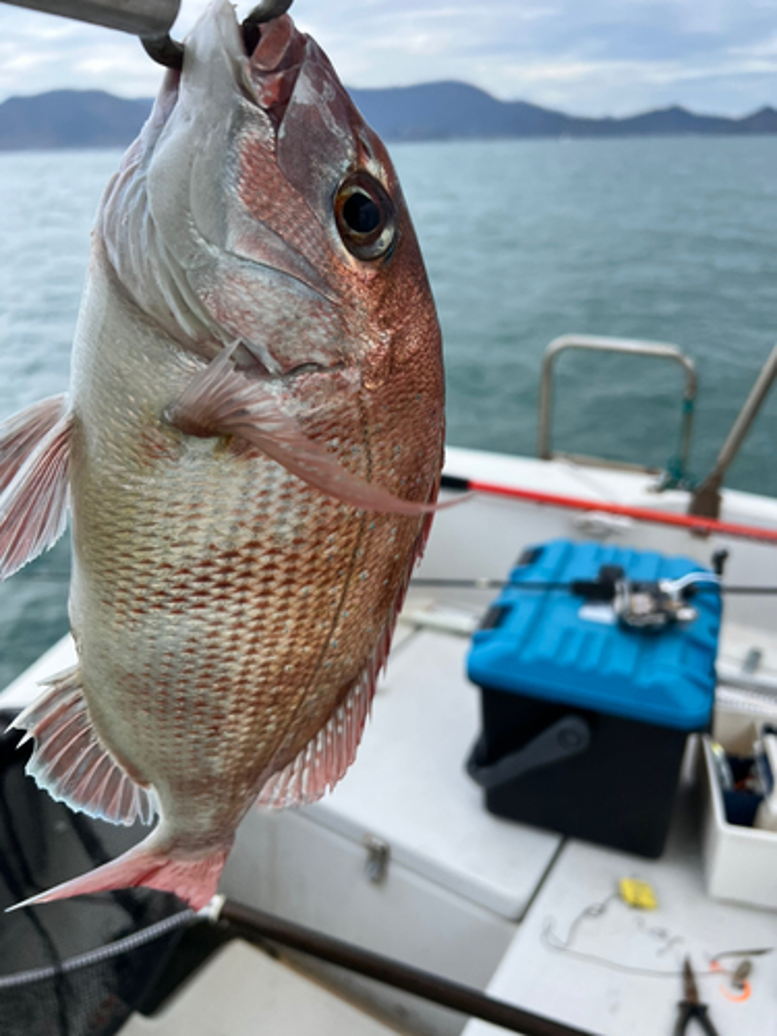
I'm trying to figure out how much farther back the spot at (545, 632) is than the spot at (376, 326). Any idea (feet)? -> 3.1 feet
Which is at less depth: the spot at (9, 778) or the spot at (734, 873)? -> The spot at (9, 778)
Is it more than 2.9 feet from the camera to the fishing reel? (yes/no) -> Yes
Can you tell how far the blue cooler box is from the camera (feet)? -> 5.3 feet
